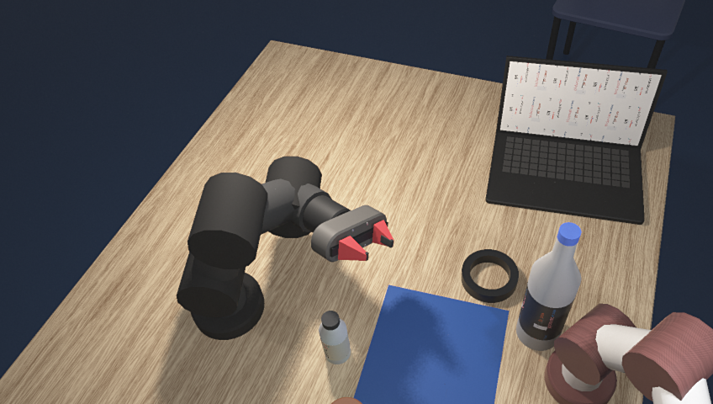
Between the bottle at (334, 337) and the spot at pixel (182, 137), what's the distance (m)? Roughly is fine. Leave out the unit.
1.9
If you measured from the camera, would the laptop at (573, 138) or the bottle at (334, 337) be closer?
bottle
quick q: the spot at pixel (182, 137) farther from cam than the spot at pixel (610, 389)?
yes
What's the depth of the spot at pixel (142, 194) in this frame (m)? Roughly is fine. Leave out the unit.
2.5
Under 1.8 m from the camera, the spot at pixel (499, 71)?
no
